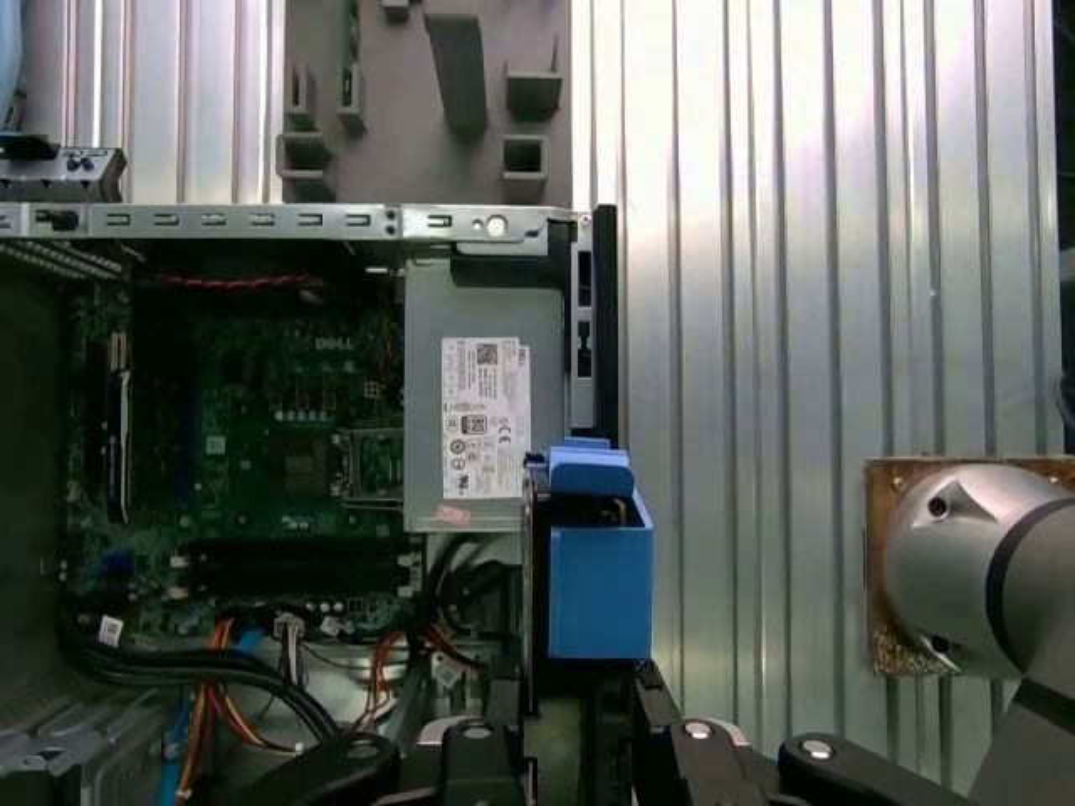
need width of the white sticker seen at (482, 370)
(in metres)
Best guess: 0.042 metres.
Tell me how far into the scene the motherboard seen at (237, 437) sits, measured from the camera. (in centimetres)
About 45.3 centimetres from the camera.
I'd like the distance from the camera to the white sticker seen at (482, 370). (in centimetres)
Approximately 32.1 centimetres.
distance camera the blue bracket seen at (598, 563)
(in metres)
Close to 0.128 metres.
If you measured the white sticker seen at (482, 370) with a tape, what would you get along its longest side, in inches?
It's about 3.0 inches long.
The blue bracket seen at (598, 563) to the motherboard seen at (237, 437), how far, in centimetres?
Just about 39.1 centimetres.
